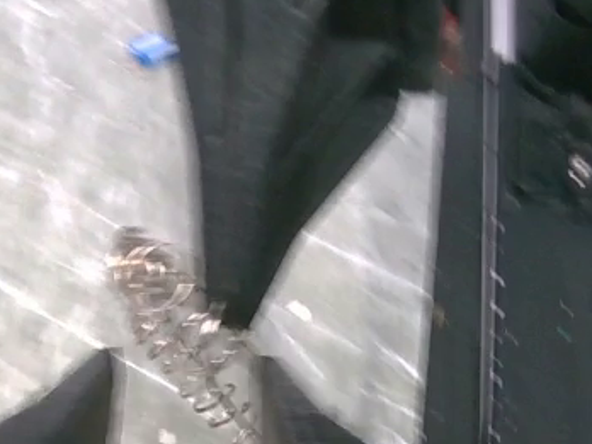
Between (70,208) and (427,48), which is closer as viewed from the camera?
(427,48)

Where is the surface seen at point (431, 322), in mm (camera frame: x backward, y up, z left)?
(-390, -58, -77)

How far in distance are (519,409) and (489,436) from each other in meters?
0.022

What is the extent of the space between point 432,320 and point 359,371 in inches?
2.08

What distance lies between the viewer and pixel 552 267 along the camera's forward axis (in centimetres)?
40.3

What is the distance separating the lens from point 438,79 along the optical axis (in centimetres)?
18.8

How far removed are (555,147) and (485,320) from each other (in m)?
0.125

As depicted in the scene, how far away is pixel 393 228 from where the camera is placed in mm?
424

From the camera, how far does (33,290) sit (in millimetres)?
408

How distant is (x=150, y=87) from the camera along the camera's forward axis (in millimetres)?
496

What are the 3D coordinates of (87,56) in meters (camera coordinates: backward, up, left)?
(-0.516, 0.128, 0.163)

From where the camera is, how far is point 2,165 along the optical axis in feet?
1.519

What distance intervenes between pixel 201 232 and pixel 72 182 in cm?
32.4

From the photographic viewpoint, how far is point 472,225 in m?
0.424

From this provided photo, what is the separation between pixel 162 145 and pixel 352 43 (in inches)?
12.40

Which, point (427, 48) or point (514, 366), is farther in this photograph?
point (514, 366)

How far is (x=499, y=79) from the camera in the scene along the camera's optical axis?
485 mm

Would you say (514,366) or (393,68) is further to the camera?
(514,366)

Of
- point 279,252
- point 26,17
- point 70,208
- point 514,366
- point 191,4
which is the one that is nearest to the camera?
point 191,4

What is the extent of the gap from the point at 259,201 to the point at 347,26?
50 millimetres

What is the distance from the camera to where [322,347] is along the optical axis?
38.3cm

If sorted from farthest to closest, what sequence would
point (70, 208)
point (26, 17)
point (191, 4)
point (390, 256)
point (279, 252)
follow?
point (26, 17) → point (70, 208) → point (390, 256) → point (279, 252) → point (191, 4)

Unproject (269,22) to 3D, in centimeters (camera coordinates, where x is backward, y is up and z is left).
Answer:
(-13.9, 4.0, 0.6)
